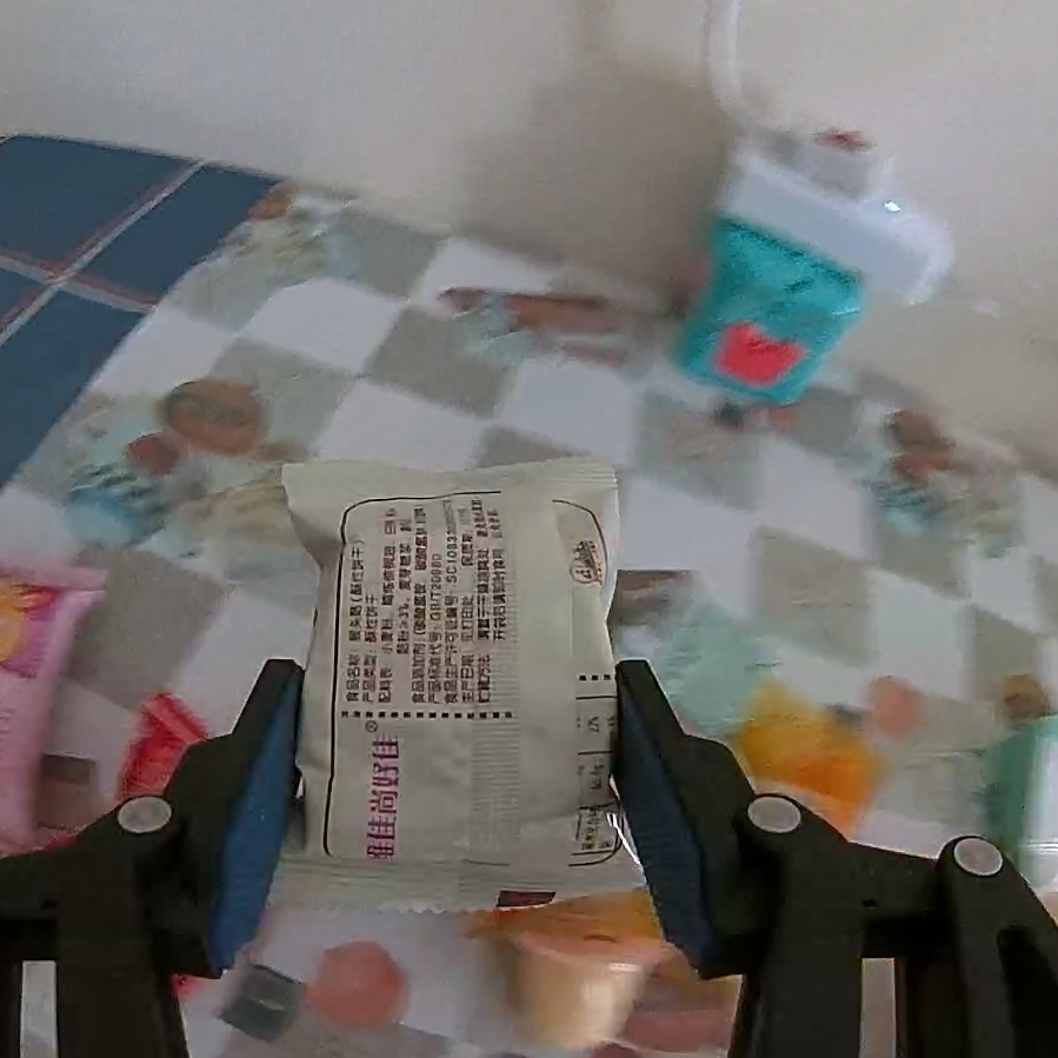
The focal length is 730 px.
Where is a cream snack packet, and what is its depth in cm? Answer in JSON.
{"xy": [459, 673], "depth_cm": 10.9}
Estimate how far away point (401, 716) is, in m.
0.106
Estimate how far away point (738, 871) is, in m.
0.068
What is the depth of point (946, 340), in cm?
36.4
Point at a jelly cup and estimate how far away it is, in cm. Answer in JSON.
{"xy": [577, 979], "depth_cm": 17.0}
